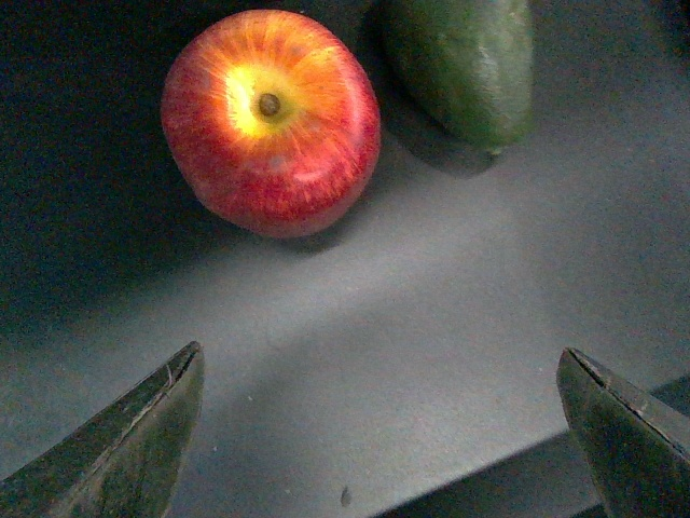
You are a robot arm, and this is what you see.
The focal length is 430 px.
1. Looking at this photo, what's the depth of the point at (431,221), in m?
0.206m
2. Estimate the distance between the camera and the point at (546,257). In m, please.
0.210m
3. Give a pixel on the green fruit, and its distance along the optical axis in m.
(465,64), 0.158m
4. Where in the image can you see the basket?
Not in frame
